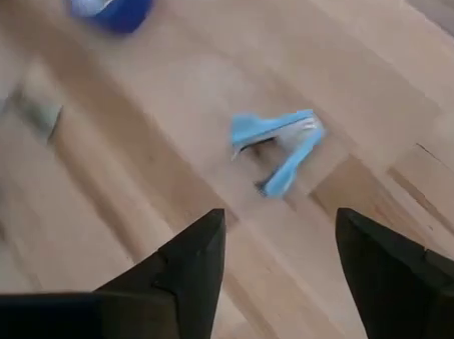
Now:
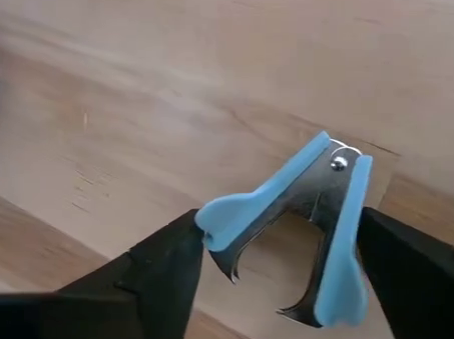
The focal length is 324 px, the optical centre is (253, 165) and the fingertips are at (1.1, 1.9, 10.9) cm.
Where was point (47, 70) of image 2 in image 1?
[184, 25]
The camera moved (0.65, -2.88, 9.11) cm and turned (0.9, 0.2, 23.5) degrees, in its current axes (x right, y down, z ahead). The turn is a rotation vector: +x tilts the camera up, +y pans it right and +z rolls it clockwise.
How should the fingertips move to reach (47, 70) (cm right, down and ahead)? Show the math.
In image 1: (184, 25)
Lens distortion: small
With the camera's turn undone = (184, 25) rotated by (-0.9, -0.2, -23.5) degrees = (134, 70)
Shift in x = 134 − 47 = 87 px
Pixels from centre = 134 − 253 = -119 px
Depth = (focal length × move right − pixels from centre × move ahead) ÷ shift = (324 × 0.65 − (-119) × 9.11) ÷ 87 = (210.6 − (-1084.09)) ÷ 87 = 1294.69 ÷ 87 = 14.9 cm
Right of the camera = (x − centre x) × depth ÷ focal length = (47 − 253) × 14.9 ÷ 324 = -9.5 cm
Down from the camera = (y − centre y) × depth ÷ focal length = (70 − 165) × 14.9 ÷ 324 = -4.4 cm
Offset = (right, down, depth) − fingertips = (-9.5, -4.4, 14.9) − (1.1, 1.9, 10.9) = (-10.6, -6.3, 4.0) cm
Is that point where the fingertips would close? no
